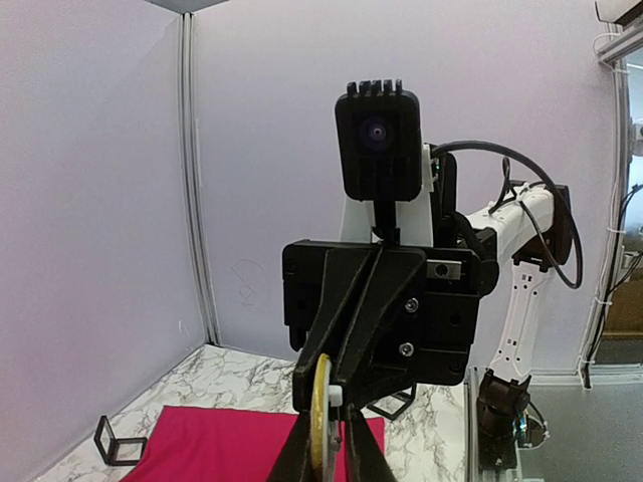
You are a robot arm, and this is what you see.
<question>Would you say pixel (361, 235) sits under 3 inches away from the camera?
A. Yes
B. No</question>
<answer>B</answer>
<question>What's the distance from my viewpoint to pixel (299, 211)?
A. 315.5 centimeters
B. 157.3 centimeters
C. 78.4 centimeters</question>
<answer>C</answer>
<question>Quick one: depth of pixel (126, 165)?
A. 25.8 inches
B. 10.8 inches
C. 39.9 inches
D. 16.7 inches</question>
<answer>A</answer>
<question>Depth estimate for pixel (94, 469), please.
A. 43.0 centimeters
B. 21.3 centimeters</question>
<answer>A</answer>
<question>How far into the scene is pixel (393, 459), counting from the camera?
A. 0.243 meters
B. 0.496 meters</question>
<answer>B</answer>
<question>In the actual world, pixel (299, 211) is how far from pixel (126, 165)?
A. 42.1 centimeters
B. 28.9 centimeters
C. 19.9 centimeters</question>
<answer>A</answer>
